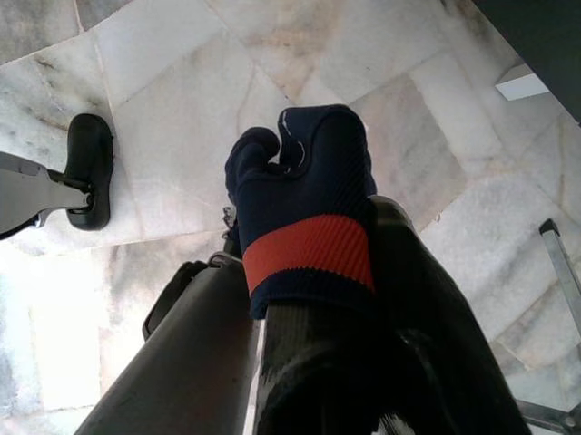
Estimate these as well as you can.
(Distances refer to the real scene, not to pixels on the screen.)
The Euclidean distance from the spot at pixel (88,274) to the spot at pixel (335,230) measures 71 cm.
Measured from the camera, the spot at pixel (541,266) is 70 cm away.
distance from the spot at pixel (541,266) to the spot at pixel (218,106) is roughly 67 cm
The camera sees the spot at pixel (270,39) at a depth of 60 cm.
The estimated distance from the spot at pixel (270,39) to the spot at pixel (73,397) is 76 cm.
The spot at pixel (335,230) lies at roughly 6 cm from the camera.
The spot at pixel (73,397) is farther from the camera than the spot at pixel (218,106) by 10 cm.
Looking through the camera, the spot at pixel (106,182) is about 62 cm away.
